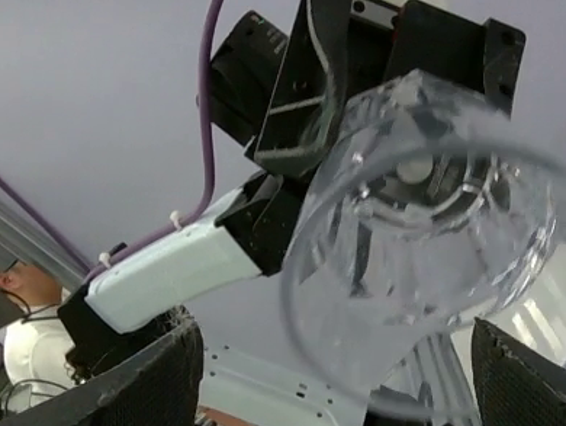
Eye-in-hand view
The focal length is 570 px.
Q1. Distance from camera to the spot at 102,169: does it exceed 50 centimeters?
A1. Yes

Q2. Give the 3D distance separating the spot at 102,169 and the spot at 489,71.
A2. 64.0 centimeters

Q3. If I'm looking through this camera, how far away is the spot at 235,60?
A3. 34.1 centimeters

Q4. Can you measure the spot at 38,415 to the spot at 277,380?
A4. 46.0 centimeters

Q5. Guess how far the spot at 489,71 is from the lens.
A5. 25.8 centimeters

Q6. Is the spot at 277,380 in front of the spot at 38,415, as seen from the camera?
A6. No

